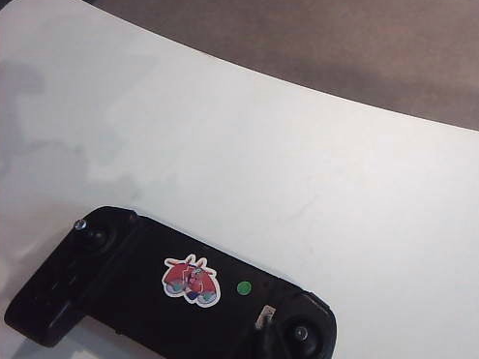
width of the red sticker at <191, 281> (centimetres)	3.9
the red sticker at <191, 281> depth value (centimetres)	30.7
